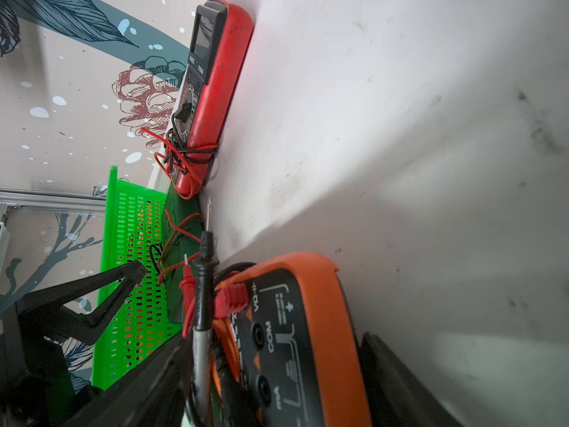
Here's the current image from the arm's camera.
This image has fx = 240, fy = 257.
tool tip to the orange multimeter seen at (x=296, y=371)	1.6 centimetres
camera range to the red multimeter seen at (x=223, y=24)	20.9 centimetres
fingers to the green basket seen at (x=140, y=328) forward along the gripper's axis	13.2 centimetres
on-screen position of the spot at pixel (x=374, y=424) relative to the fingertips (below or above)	Below
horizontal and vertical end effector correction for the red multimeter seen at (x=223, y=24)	Left by 4.6 centimetres, up by 13.1 centimetres
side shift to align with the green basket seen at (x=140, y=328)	Left by 16.0 centimetres
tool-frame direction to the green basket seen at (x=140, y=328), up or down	Down
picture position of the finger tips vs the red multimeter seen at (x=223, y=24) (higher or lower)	Lower
